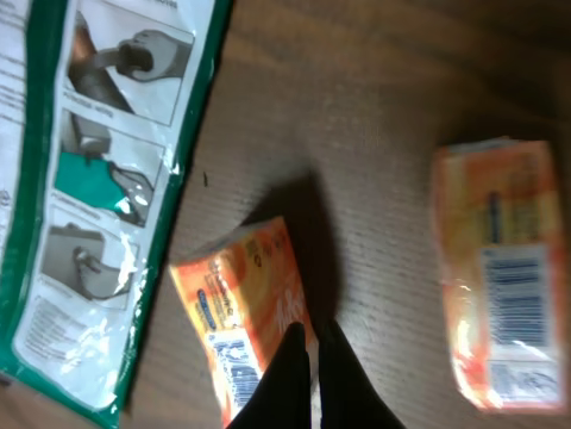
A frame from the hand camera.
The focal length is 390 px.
Camera-to-point [70, 119] range? -> ~17.7 centimeters
Along the viewing direction, how far away is point [344, 67]? -> ~14.8 centimeters
In terms of distance to the camera, which is greater: point [302, 374] or point [472, 98]? -> point [472, 98]
Find which of point [507, 228] and point [192, 234] lies farther from the camera. -> point [192, 234]
Measure the straight-line distance from point [344, 67] to point [192, 234]. -> ~10.1 centimeters
Give the depth of point [35, 168] relative to the camera. -> ~19.0 centimeters
